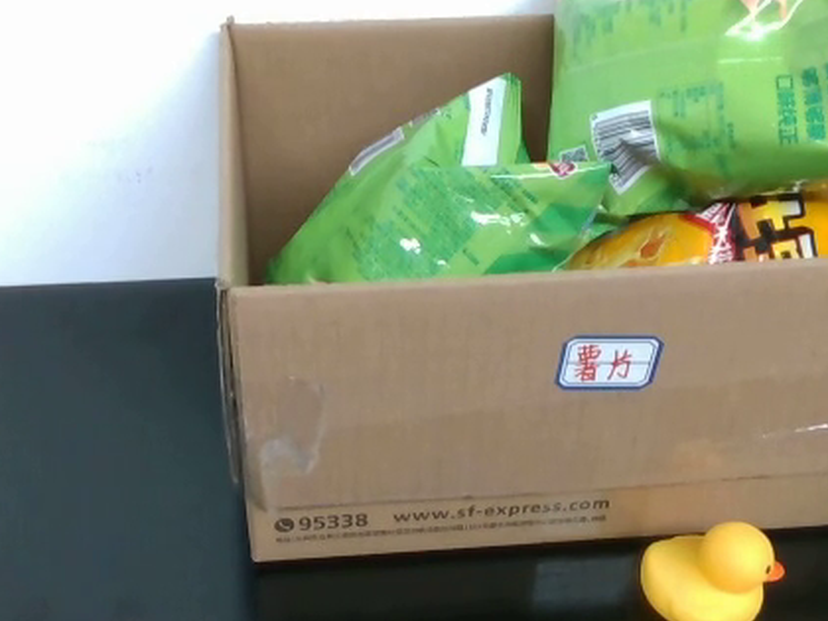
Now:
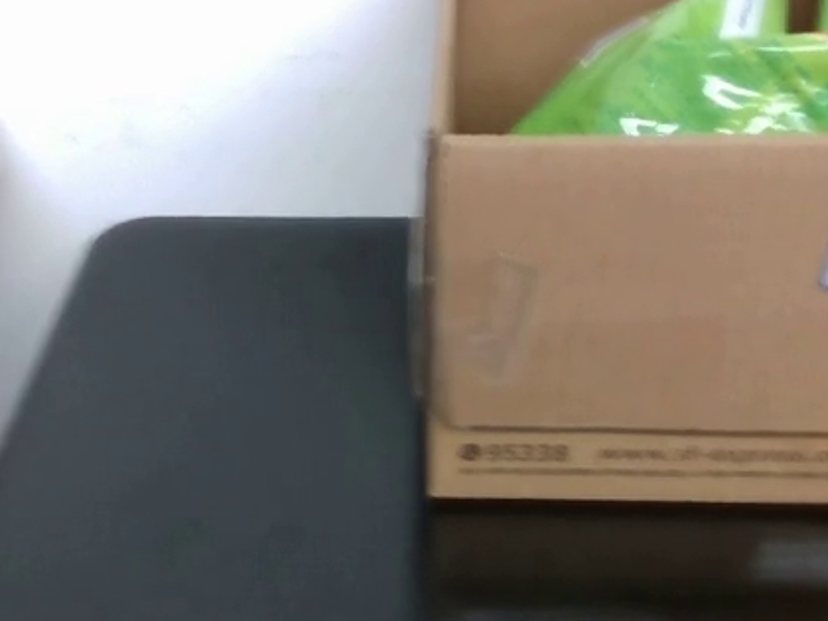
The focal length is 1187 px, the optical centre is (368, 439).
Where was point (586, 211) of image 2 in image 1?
[359, 342]
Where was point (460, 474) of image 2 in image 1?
[278, 542]
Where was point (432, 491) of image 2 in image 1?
[256, 557]
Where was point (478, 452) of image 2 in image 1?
[291, 524]
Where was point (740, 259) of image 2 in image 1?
[487, 368]
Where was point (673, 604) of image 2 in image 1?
out of view
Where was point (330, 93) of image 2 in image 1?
[129, 174]
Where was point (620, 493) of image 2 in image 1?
[412, 546]
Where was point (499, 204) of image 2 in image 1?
[286, 341]
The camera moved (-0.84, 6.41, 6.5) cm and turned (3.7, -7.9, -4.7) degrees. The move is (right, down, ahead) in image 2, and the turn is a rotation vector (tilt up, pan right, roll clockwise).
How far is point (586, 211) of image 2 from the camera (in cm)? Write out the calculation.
Match in image 1: (359, 342)
Lens distortion: small
Without the rotation = (359, 342) rotated by (-3.7, 7.9, 4.7) degrees = (528, 425)
Shift in y = 425 - 211 = 214 px
Pixels from centre = 425 - 439 = -14 px
Depth = (focal length × move down - pixels from centre × move ahead) / shift = (1187 × 6.41 - (-14) × 6.5) / 214 = (7608.67 - (-91)) / 214 = 7699.67 / 214 = 36.0 cm
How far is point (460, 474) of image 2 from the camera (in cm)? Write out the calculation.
Match in image 1: (278, 542)
Lens distortion: small
Without the rotation = (278, 542) rotated by (-3.7, 7.9, 4.7) degrees = (430, 619)
Shift in y = 619 - 474 = 145 px
Pixels from centre = 619 - 439 = 180 px
Depth = (focal length × move down - pixels from centre × move ahead) / shift = (1187 × 6.41 - 180 × 6.5) / 145 = (7608.67 - 1170) / 145 = 6438.67 / 145 = 44.4 cm
